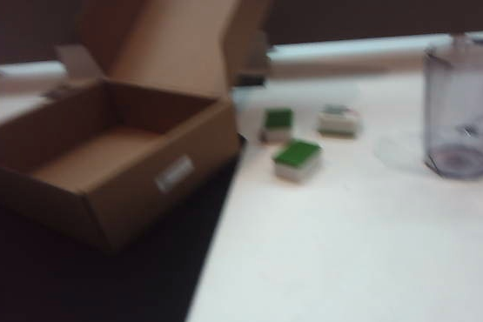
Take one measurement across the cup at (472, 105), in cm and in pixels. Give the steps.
Real size ≈ 12.4 cm
Endpoints: (464, 179), (480, 39)
Size in pixels = √((480 - 464)² + (179 - 39)²) = 141 px
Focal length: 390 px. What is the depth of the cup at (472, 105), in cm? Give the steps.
Distance from the camera = focal length × real size / size in pixels = 390 × 12.4 / 141 = 34.3 cm
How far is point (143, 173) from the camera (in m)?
0.316
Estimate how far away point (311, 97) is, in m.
0.549
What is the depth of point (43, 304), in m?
0.286
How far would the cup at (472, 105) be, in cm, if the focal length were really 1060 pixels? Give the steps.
Distance from the camera = focal length × real size / size in pixels = 1060 × 12.4 / 141 = 93.2 cm
